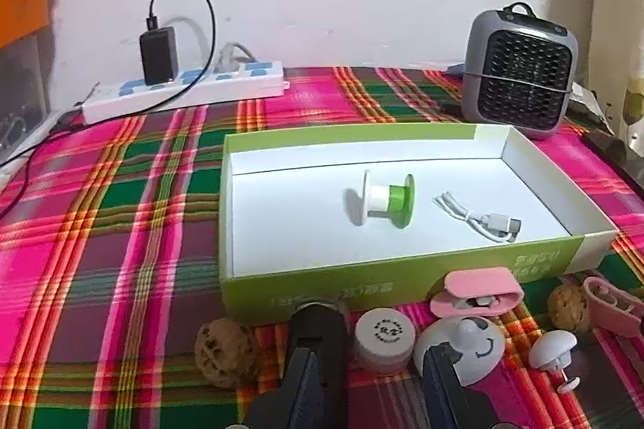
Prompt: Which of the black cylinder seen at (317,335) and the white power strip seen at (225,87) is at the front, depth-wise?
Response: The black cylinder.

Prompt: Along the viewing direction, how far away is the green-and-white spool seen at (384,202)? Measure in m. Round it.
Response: 0.24 m.

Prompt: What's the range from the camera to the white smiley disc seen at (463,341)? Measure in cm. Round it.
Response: 16 cm.

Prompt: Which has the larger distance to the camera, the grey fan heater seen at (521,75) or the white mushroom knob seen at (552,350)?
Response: The grey fan heater.

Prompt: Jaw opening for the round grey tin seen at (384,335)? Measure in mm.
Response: 27 mm.

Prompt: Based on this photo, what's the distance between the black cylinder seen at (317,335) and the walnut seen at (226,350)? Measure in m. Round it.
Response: 0.04 m.

